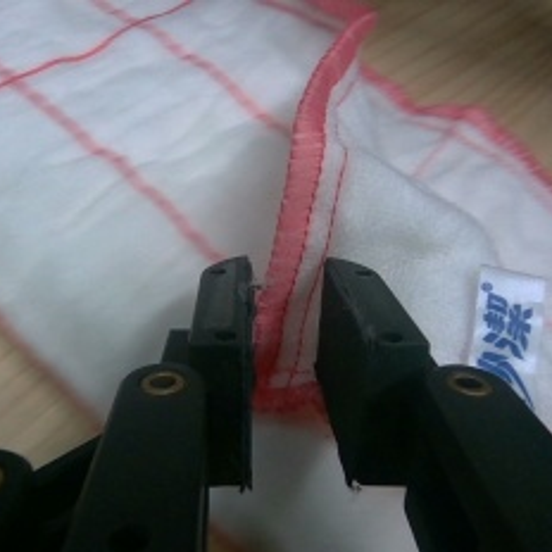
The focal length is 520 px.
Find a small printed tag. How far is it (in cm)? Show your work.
Position in the image: (510, 291)
Edges: (473, 333), (537, 340)
Span in the image = √((537 − 473)² + (340 − 333)²) = 64 px
True span ≈ 1.4 cm
Distance from the camera = focal length × true span ÷ span in the image = 520 × 1.4 ÷ 64 = 11.4 cm
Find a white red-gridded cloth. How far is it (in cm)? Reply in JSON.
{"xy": [103, 143], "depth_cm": 13.5}
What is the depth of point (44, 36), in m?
0.15
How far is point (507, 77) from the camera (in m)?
0.18
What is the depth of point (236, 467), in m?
0.08
